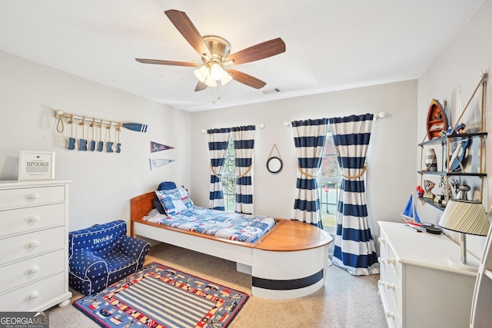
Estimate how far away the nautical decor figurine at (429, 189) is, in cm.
189.2
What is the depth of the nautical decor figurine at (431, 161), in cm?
179.9
